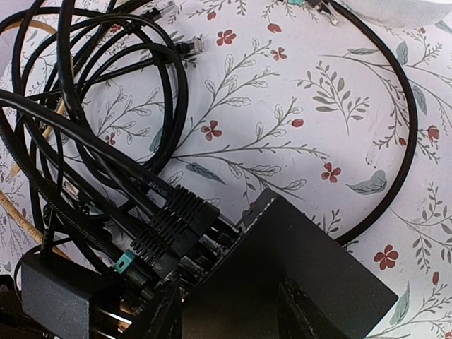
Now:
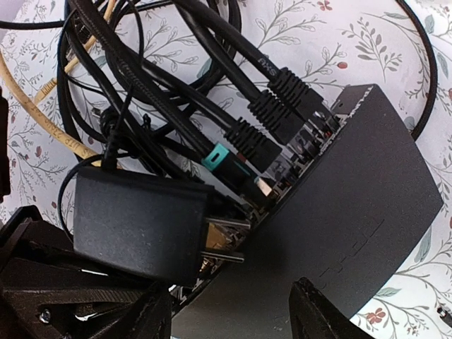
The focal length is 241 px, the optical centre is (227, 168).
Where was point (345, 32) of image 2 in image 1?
[301, 82]
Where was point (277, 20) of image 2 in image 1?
[226, 79]
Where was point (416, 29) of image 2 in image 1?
[387, 62]
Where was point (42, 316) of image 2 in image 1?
out of view
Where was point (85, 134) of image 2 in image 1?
hidden
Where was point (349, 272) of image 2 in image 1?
out of view
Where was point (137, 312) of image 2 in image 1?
on the gripper
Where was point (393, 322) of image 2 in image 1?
out of view
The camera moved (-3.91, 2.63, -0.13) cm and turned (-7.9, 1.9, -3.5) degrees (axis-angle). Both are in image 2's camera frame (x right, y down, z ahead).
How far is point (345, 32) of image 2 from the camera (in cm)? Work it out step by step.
Same point in image 1: (301, 82)
Lens distortion: too large to triangulate
Estimated depth ≈ 14.8 cm
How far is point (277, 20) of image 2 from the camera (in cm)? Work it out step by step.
Same point in image 1: (226, 79)
Lens distortion: too large to triangulate
Estimated depth ≈ 15.7 cm
